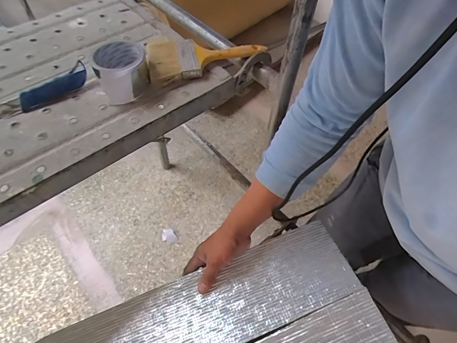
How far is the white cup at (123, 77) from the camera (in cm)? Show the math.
Edges: (120, 40), (120, 104)
Physical span parallel to the image plane ~ 11.2 cm
Span in pixels = 104 - 40 = 64 px
Focal length ~ 290 px
Distance = focal length * physical span / span in pixels = 290 * 11.2 / 64 = 50.8 cm
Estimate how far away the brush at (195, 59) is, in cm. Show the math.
Edges: (149, 76), (267, 47)
Physical span parallel to the image plane ~ 23.1 cm
Span in pixels = sqrt((267 - 149)**2 + (76 - 47)**2) = 122 px
Distance = focal length * physical span / span in pixels = 290 * 23.1 / 122 = 54.9 cm
